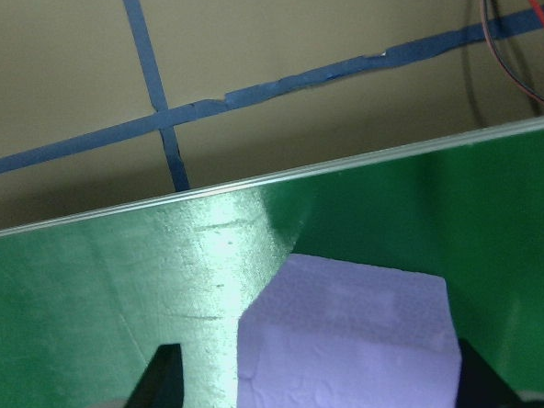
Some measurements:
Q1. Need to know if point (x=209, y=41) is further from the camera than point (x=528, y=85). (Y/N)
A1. Y

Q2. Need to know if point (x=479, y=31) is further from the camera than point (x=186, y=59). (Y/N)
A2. N

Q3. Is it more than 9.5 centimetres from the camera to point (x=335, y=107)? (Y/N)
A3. Y

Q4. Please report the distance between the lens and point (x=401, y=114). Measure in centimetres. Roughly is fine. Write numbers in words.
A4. twenty-two centimetres

